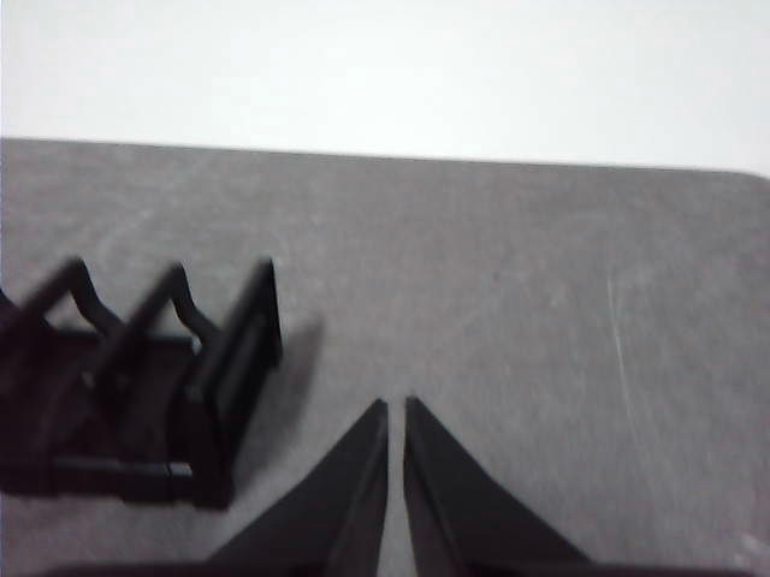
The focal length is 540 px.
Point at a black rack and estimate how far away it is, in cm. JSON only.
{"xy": [122, 409], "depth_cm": 25.5}
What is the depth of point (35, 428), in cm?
27.2
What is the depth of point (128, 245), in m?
0.49
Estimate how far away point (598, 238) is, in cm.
53.2
